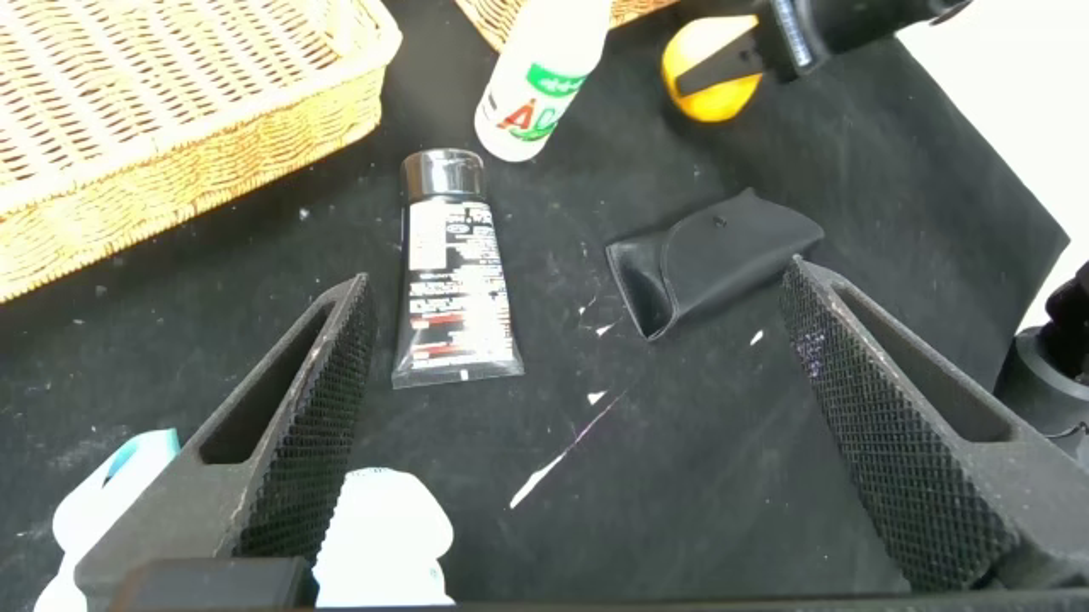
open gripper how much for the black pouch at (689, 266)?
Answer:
Somewhere near 64 millimeters.
